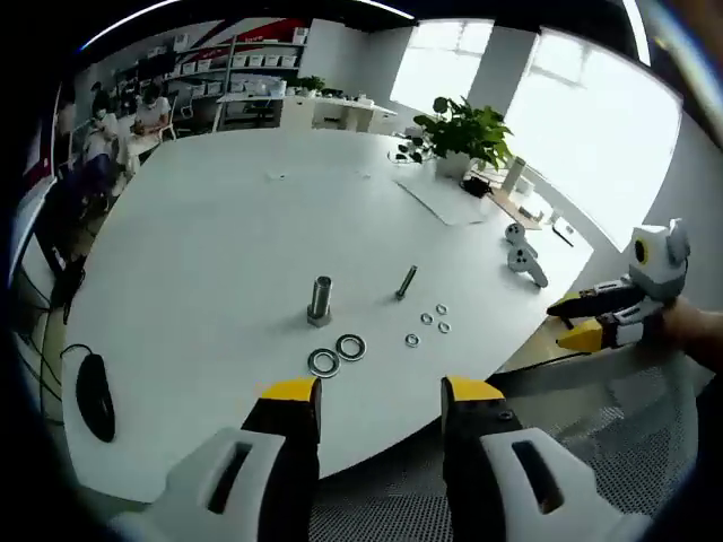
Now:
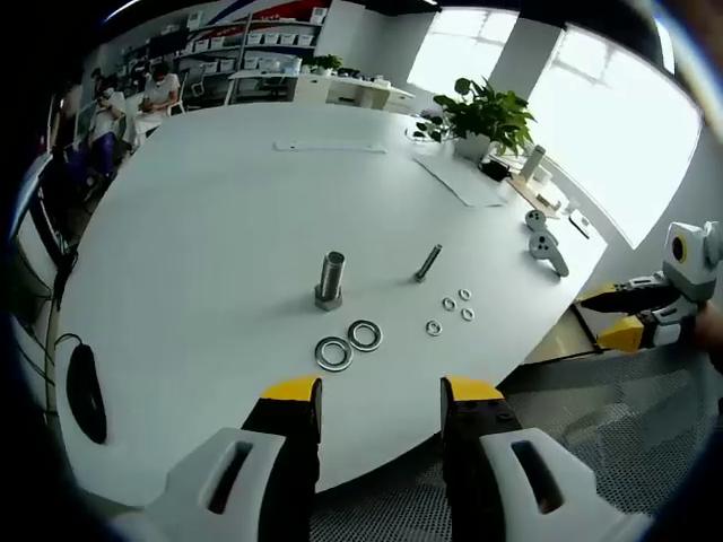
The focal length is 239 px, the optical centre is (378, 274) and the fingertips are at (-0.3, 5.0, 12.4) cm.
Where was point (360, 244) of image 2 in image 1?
[346, 267]
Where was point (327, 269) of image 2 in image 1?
[316, 291]
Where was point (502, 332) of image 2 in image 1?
[477, 342]
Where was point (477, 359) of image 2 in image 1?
[453, 367]
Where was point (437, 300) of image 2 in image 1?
[416, 315]
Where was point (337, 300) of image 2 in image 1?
[326, 317]
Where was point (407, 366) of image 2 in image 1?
[389, 373]
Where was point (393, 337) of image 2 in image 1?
[376, 348]
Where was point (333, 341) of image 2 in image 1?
[323, 353]
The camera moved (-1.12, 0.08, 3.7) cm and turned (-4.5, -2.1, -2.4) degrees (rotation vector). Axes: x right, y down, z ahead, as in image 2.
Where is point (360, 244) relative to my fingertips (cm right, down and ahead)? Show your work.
Match in image 1: (346, 267)
Lens distortion: small
Corrected for the turn = (346, 267) rotated by (4.5, 2.1, 2.4) degrees = (355, 247)
Parallax in x = 355 − 360 = -5 px, too small to triangulate
Depth ≈ 32.9 cm
Right of the camera = (x − centre x) × depth ÷ focal length = (360 − 378) × 32.9 ÷ 239 = -2.5 cm
Down from the camera = (y − centre y) × depth ÷ focal length = (244 − 274) × 32.9 ÷ 239 = -4.1 cm
From the fingertips = (right, down, depth) − fingertips = (-2.5, -4.1, 32.9) − (-0.3, 5.0, 12.4) = (-2.2, -9.1, 20.5) cm
Between the fingers? no
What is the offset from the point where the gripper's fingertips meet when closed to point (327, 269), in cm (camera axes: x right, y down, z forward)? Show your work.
Match in image 1: (316, 291)
Lens distortion: small
Corrected for the turn = (316, 291) rotated by (4.5, 2.1, 2.4) degrees = (325, 270)
Parallax in x = 325 − 327 = -2 px, too small to triangulate
Depth ≈ 21.0 cm
Right of the camera = (x − centre x) × depth ÷ focal length = (327 − 378) × 21.0 ÷ 239 = -4.5 cm
Down from the camera = (y − centre y) × depth ÷ focal length = (269 − 274) × 21.0 ÷ 239 = -0.4 cm
From the fingertips = (right, down, depth) − fingertips = (-4.5, -0.4, 21.0) − (-0.3, 5.0, 12.4) = (-4.2, -5.4, 8.6) cm
Between the fingers? no
